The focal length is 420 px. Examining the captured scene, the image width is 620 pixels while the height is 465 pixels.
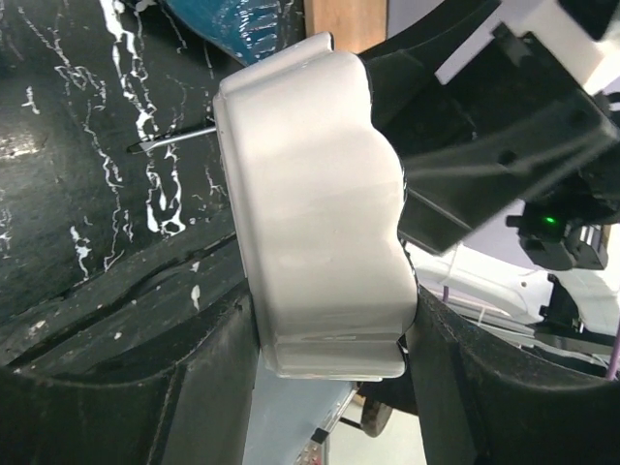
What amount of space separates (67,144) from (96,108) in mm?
33

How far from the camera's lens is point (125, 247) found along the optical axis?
0.353 metres

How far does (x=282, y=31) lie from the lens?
1.516ft

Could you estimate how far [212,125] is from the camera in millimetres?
404

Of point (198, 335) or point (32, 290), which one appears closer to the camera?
point (198, 335)

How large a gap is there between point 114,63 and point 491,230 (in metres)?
0.670

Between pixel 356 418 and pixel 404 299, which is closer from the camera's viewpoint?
pixel 404 299

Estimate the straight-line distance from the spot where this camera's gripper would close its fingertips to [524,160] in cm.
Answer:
10.0

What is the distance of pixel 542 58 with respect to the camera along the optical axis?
0.164 meters

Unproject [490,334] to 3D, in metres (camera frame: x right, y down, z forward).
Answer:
(0.040, 0.023, 0.090)

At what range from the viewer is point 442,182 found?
190 mm

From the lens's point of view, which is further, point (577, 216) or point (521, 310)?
point (521, 310)

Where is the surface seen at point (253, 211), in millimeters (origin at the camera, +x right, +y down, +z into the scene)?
(-17, -6, 132)

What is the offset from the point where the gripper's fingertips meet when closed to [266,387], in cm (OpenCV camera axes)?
(-7.1, 21.0, 47.0)

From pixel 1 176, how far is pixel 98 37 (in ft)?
0.367

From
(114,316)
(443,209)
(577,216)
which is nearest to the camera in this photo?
(443,209)

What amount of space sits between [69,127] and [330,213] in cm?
24.4

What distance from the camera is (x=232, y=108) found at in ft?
0.431

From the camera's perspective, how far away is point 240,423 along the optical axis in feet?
0.378

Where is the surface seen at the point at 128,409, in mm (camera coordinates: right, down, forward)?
(-24, 23, 56)

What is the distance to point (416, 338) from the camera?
4.81 inches

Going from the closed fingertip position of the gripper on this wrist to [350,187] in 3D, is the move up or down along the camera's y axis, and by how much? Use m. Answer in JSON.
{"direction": "up", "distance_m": 0.032}

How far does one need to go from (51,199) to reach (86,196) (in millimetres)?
24

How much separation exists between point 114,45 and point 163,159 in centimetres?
9.3

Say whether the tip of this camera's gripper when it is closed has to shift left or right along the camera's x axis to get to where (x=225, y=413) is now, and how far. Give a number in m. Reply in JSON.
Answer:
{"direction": "left", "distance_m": 0.029}

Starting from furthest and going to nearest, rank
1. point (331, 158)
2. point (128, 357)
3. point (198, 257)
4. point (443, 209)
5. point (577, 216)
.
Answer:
point (198, 257)
point (577, 216)
point (443, 209)
point (331, 158)
point (128, 357)

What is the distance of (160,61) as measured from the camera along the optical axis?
1.118 feet
